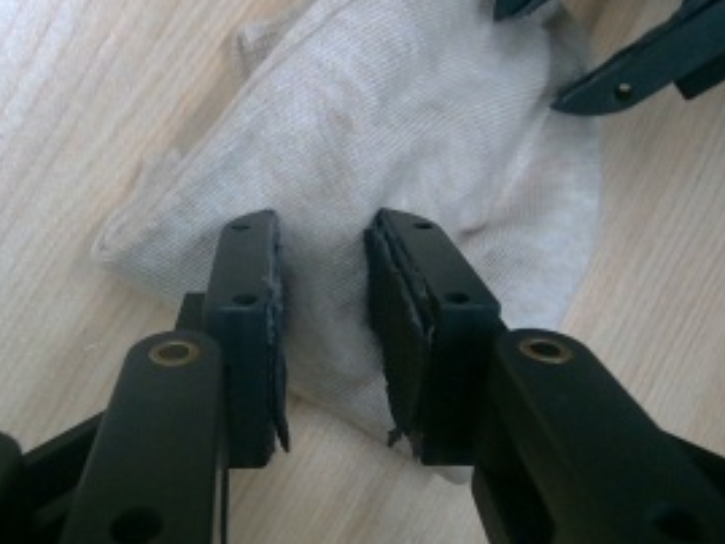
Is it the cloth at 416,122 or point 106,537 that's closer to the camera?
point 106,537
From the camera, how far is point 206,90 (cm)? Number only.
11.7
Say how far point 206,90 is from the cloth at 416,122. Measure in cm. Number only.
4.5
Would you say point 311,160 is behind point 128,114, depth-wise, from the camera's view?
no
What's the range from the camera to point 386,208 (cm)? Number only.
9.7
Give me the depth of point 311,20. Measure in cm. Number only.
9.2
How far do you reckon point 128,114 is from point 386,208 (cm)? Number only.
5.7
